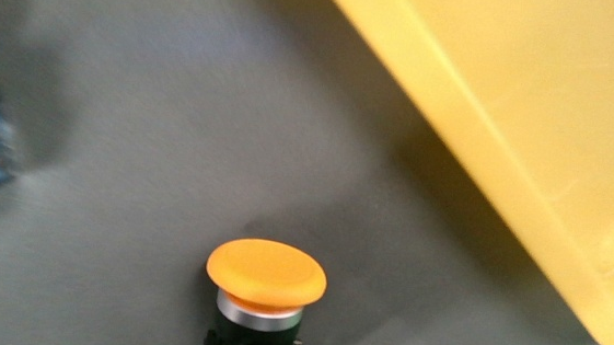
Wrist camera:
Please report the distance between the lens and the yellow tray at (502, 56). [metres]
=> 0.154
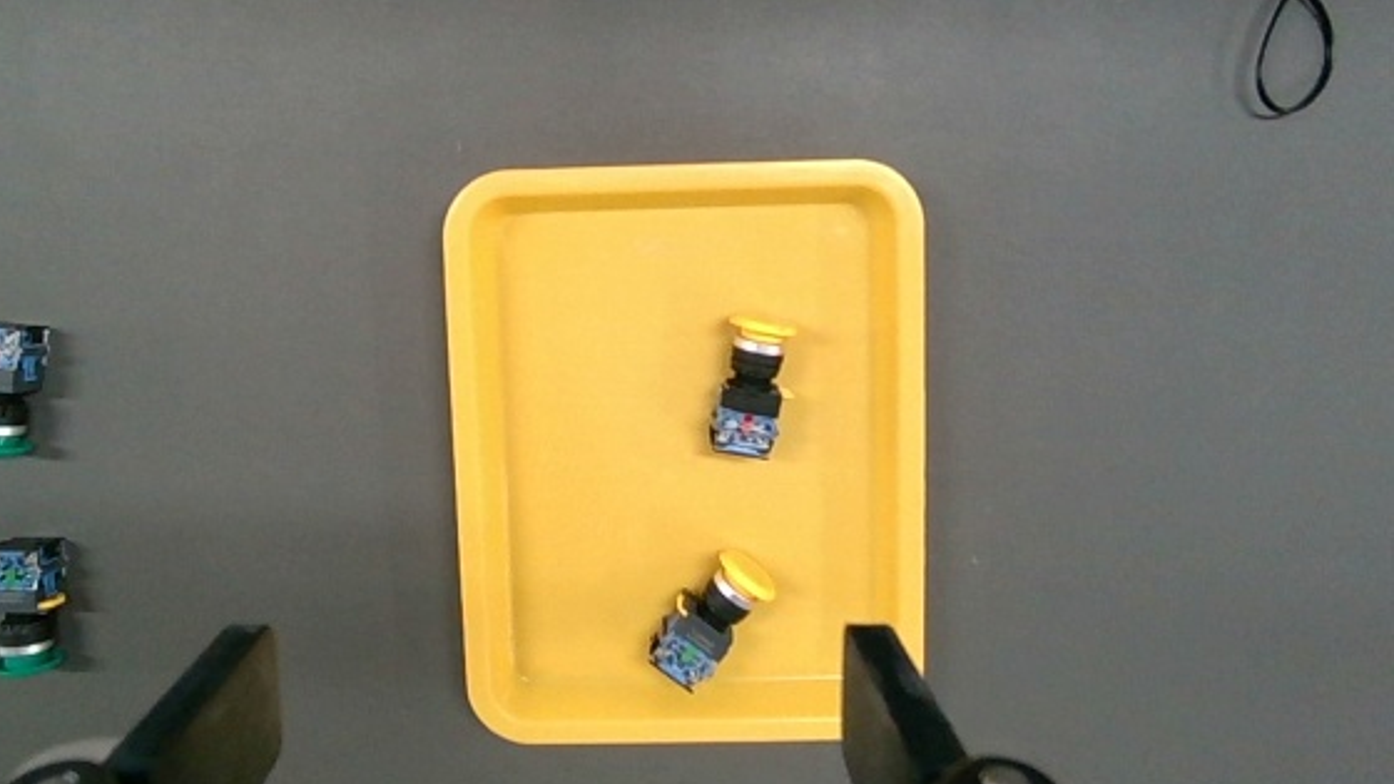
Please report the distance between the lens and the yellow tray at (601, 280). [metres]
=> 0.563
